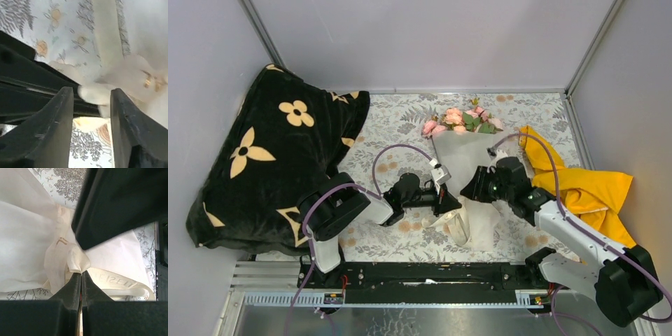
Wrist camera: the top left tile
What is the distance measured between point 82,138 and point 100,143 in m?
0.023

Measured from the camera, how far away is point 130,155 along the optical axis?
7.7 cm

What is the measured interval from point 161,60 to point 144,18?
1.16 inches

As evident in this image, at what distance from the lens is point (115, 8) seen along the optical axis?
25.1cm

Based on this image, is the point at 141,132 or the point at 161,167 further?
the point at 141,132

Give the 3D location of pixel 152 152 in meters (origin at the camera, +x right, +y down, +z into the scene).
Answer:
(0.017, 0.016, 0.070)

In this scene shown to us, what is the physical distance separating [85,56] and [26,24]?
0.299 ft

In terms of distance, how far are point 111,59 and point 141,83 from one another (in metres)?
0.099

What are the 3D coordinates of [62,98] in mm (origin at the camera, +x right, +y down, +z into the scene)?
(-9, 6, 126)

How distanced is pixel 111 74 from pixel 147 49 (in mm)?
33

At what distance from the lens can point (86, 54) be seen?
0.281 m

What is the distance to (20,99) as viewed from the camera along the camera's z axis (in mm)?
168

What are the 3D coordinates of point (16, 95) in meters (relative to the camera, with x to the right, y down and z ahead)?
(-0.038, 0.007, 0.168)

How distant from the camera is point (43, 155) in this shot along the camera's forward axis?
0.071 m

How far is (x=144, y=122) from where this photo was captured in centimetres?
9.8

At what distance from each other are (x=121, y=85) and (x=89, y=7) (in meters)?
0.122

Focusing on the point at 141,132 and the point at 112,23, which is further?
the point at 112,23

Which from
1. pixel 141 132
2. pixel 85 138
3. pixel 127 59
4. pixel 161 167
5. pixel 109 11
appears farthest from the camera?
pixel 85 138

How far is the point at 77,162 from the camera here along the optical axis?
31.5 cm

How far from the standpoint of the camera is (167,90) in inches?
6.81

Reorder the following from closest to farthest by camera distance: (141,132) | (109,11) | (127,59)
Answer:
(141,132), (127,59), (109,11)

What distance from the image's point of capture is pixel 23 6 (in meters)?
0.324
